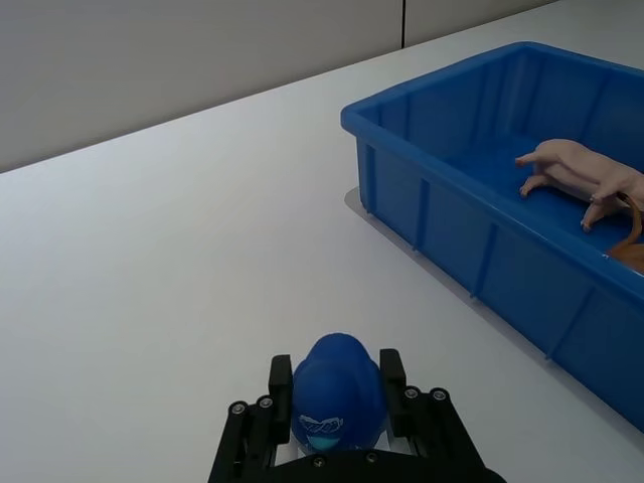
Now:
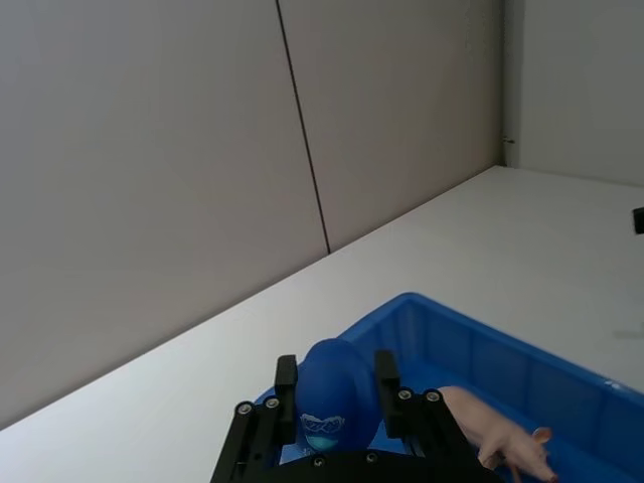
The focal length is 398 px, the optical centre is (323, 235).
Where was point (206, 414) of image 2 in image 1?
[269, 156]
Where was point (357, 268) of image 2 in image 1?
[437, 60]
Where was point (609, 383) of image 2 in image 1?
out of view
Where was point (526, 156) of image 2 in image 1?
out of view
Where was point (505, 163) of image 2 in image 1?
out of view
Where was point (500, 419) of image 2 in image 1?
[623, 167]
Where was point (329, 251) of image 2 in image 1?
[403, 44]
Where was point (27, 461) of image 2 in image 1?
[85, 172]
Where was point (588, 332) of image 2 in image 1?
out of view
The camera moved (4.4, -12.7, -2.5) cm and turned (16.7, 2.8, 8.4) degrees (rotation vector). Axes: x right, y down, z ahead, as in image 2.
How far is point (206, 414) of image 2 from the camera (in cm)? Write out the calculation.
Same point in image 1: (269, 156)
Lens distortion: small
With the camera's turn undone = (269, 156) rotated by (-16.7, -2.8, -8.4) degrees = (247, 283)
Disparity in y = 283 - 414 = -131 px
Pixels from centre = 283 - 235 = 48 px
Depth = (focal length * move down - pixels from centre * move ahead) / disparity = (398 * (-12.7) - 48 * (-2.5)) / (-131) = (-5054.6 - (-120)) / (-131) = -4934.6 / (-131) = 37.7 cm
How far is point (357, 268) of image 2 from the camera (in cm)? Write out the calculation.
Same point in image 1: (437, 60)
Lens distortion: small
With the camera's turn undone = (437, 60) rotated by (-16.7, -2.8, -8.4) degrees = (392, 175)
Disparity in y = 175 - 268 = -93 px
Pixels from centre = 175 - 235 = -60 px
Depth = (focal length * move down - pixels from centre * move ahead) / disparity = (398 * (-12.7) - (-60) * (-2.5)) / (-93) = (-5054.6 - 150) / (-93) = -5204.6 / (-93) = 56.0 cm
